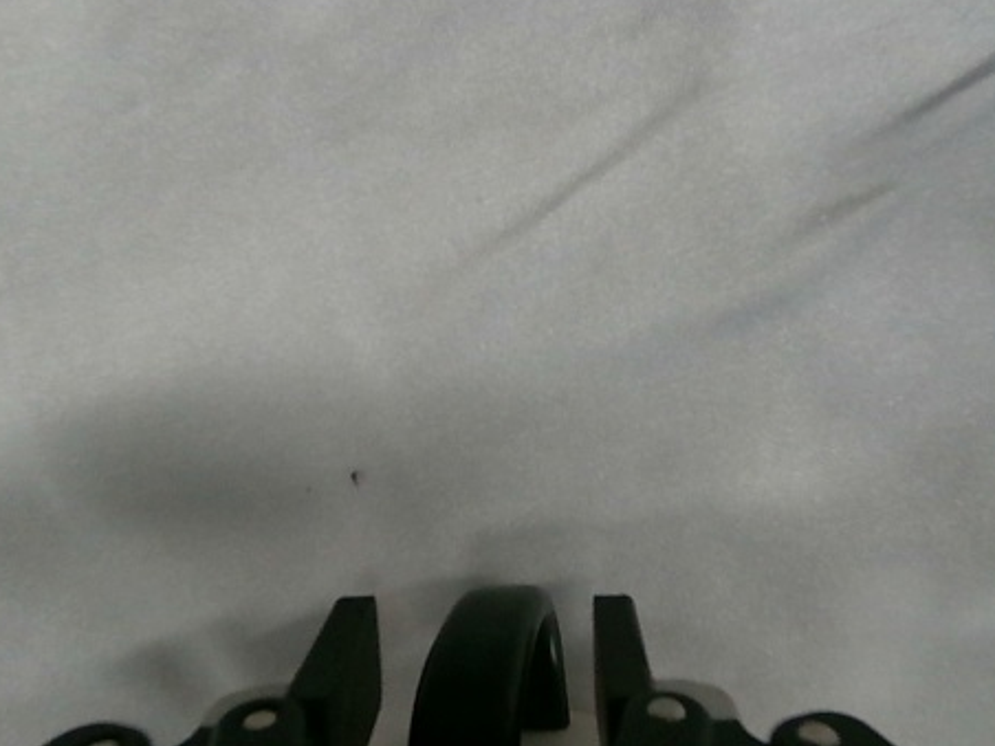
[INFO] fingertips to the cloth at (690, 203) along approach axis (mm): 25
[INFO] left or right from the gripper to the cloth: right
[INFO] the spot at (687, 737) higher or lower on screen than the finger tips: lower
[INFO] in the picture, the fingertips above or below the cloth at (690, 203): below
